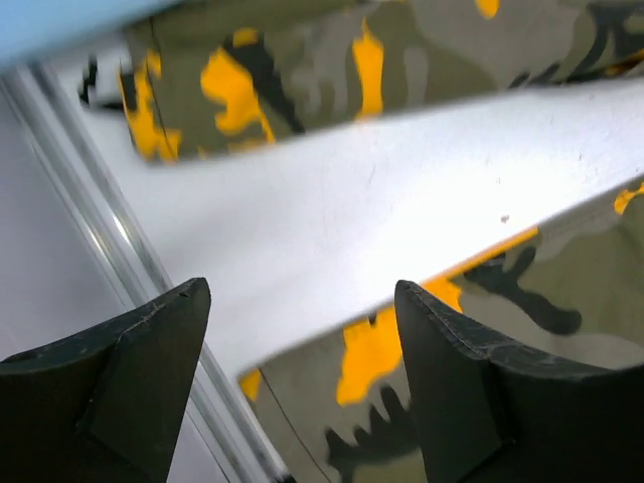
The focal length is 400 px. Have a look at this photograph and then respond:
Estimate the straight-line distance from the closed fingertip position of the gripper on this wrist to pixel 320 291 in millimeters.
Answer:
157

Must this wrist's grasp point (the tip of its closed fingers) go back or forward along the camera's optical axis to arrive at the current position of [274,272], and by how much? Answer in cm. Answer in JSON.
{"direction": "forward", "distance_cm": 15.2}

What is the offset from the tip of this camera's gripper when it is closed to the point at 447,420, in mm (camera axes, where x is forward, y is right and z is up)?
(-58, 36, -24)

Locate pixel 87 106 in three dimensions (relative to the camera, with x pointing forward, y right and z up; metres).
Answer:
(0.272, -0.158, 0.097)

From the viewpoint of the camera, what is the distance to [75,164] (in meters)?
0.283

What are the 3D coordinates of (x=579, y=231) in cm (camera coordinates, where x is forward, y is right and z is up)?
(30.3, 20.5, 1.0)

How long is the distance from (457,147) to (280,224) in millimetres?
142

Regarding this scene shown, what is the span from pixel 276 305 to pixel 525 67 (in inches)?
9.43

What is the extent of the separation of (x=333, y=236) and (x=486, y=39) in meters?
0.166

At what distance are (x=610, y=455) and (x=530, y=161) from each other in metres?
0.290

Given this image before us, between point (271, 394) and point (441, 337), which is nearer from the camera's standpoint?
point (441, 337)

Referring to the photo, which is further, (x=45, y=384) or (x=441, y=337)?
(x=441, y=337)

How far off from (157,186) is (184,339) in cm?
19.0

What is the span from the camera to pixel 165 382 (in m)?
0.110

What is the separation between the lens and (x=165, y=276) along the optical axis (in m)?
0.299

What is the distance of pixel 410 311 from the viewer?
12.6 cm

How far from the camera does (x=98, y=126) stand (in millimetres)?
275

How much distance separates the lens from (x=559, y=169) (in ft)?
0.966

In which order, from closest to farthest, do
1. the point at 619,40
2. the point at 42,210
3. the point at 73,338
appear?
the point at 73,338 → the point at 619,40 → the point at 42,210

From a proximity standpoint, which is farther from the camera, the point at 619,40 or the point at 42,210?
the point at 42,210

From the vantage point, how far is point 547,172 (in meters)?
0.295

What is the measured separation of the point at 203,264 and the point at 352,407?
0.167 metres

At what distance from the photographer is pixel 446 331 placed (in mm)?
94

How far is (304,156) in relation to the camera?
0.284m

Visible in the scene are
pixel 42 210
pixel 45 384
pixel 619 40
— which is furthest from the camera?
pixel 42 210

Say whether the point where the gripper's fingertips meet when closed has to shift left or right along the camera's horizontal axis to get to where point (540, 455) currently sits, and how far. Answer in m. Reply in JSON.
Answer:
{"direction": "right", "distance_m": 0.039}

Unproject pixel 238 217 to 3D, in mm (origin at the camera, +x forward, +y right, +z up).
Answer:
(291, -56, 20)
